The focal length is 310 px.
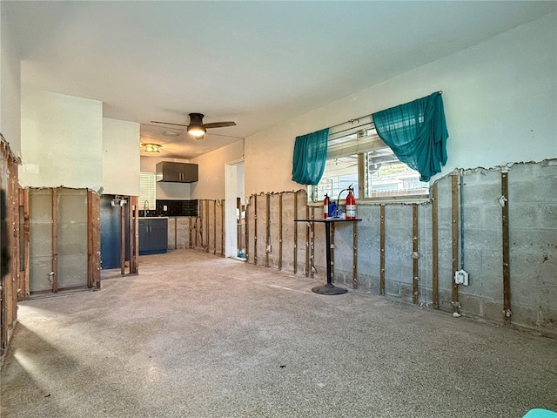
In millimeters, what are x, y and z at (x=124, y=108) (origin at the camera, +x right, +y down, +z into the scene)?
(-2437, -1595, 4863)

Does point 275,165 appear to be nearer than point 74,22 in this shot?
No

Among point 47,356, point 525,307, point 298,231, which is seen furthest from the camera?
point 298,231

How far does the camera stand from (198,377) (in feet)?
6.60

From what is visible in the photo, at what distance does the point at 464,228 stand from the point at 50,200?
517 centimetres

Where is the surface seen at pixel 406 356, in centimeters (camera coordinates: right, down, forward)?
(96, 110, 229)

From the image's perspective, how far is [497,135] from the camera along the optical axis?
117 inches

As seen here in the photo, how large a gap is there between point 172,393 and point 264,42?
3.02m

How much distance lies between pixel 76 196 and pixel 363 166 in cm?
410

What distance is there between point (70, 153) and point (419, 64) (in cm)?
475

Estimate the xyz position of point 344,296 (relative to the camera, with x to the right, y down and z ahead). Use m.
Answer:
(0.85, 1.13, 3.96)

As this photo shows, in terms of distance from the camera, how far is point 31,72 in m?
3.65

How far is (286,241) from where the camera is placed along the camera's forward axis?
560 cm

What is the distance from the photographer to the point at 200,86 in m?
4.07

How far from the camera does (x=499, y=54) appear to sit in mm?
2955

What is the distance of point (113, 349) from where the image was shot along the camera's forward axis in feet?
8.00

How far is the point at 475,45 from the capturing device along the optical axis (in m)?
3.11

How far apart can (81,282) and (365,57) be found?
4.76m

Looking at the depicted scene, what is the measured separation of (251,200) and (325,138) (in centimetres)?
239

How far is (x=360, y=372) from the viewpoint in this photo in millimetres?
2072

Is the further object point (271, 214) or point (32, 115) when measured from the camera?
point (271, 214)

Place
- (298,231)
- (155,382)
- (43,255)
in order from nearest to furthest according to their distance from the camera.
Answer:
(155,382) < (43,255) < (298,231)

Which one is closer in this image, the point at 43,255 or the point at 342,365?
the point at 342,365
